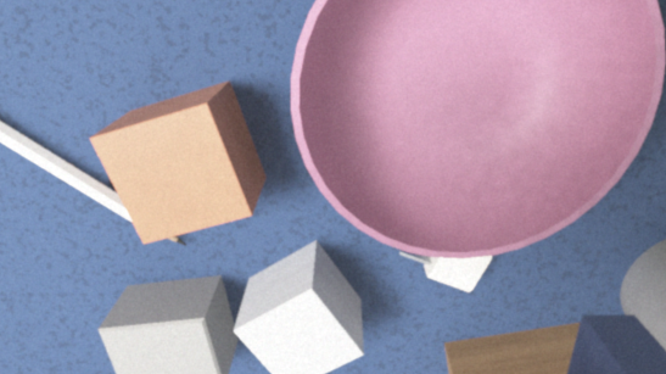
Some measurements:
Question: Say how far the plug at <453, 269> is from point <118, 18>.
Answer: About 7.3 in

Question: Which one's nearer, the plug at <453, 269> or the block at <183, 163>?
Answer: The block

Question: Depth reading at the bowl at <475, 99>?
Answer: About 8.4 in

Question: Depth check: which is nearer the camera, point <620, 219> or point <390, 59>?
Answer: Point <390, 59>

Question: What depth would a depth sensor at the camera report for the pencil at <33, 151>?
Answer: About 8.8 in

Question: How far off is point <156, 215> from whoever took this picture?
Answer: About 7.8 in

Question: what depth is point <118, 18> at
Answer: About 8.2 in

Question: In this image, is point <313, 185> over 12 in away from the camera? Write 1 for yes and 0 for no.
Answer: 0

